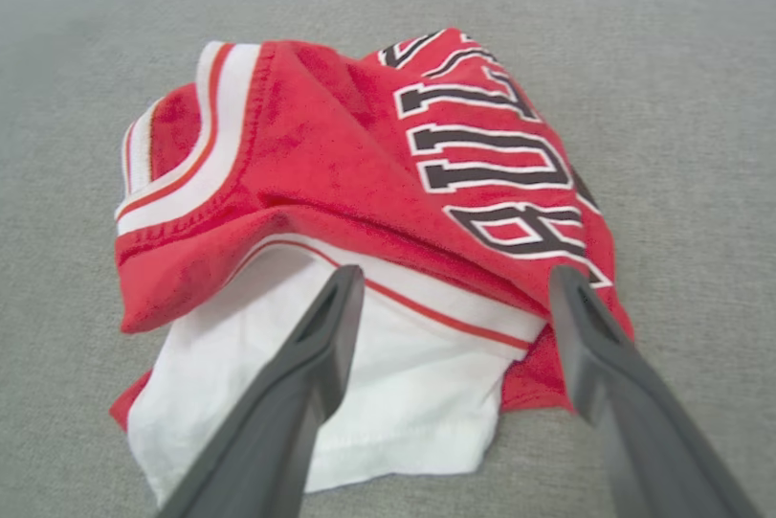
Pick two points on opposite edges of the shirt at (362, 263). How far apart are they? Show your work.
Actual size ≈ 16.4 cm
Endpoints: (345, 56), (380, 476)
Size in pixels = √((380 - 345)² + (476 - 56)²) = 421 px
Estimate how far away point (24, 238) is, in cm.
25.9
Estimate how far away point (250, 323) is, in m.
0.170
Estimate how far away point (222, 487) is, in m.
0.061
